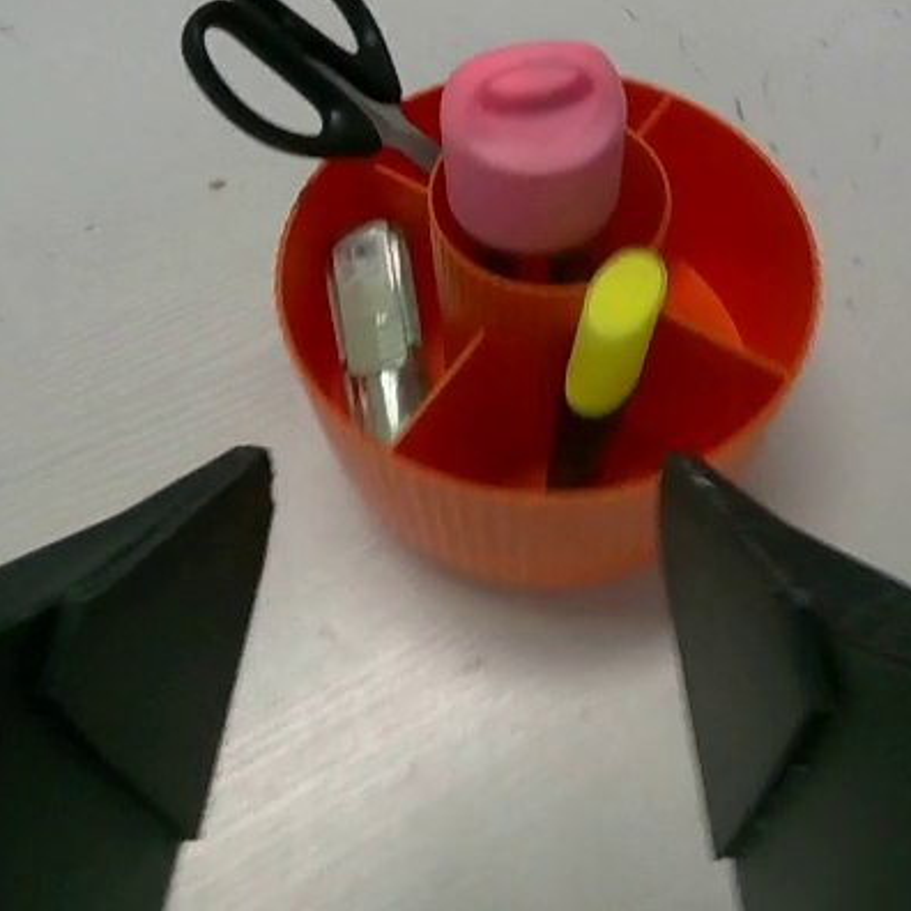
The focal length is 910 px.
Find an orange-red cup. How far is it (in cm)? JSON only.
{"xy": [456, 486], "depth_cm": 21.2}
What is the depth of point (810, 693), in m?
0.075
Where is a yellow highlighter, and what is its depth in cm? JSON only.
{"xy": [619, 307], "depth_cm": 19.5}
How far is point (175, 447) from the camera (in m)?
0.325
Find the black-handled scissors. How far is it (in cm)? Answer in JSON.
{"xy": [355, 88], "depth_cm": 26.8}
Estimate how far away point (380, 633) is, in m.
0.290
